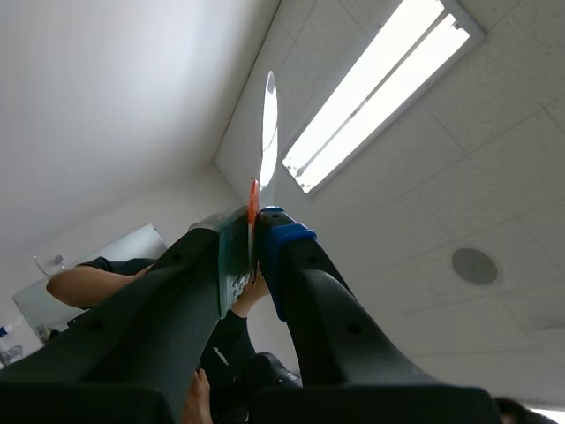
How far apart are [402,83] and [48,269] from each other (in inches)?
88.44

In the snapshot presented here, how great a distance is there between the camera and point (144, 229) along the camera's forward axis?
2.415 metres

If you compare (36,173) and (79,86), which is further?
(36,173)

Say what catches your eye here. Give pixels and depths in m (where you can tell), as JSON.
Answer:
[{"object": "thin clear strip", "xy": [268, 133]}, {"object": "long strip light", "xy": [380, 88], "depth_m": 1.242}]

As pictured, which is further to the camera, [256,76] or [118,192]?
[118,192]

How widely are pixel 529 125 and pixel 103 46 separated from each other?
1.359m

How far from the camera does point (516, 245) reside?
1.226 m

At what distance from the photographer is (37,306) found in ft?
6.841

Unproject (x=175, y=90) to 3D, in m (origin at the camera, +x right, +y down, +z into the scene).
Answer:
(-0.511, -0.541, 1.557)

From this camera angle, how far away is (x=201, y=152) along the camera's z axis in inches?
90.91

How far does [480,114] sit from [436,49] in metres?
0.245

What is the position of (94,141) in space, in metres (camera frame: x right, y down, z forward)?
(-0.873, -0.307, 1.539)

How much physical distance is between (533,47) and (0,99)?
1.572 m

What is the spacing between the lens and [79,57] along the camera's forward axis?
1.117 metres

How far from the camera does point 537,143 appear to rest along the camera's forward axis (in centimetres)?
101.1

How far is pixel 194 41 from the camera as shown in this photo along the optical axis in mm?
1349

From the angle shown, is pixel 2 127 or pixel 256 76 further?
pixel 256 76

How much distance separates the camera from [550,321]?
1300 mm
